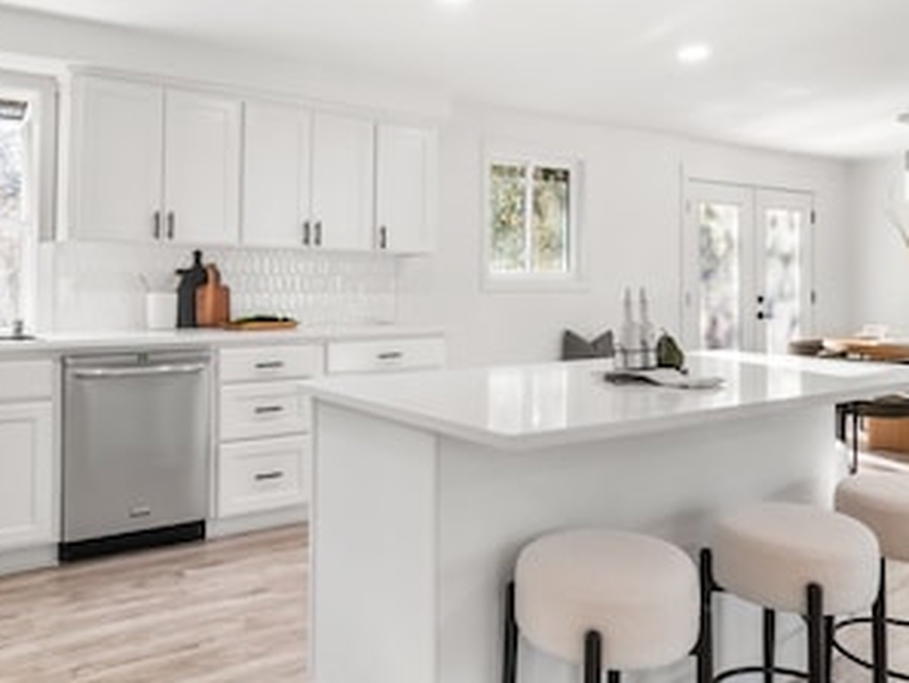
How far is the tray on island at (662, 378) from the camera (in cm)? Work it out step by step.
Edge pixels: (602, 374), (723, 383)
True span ≈ 33.8 cm
Span in the image = √((723 − 602)² + (383 − 374)²) = 121 px
Focal length ≈ 810 px
Depth = focal length × true span ÷ span in the image = 810 × 33.8 ÷ 121 = 226.3 cm
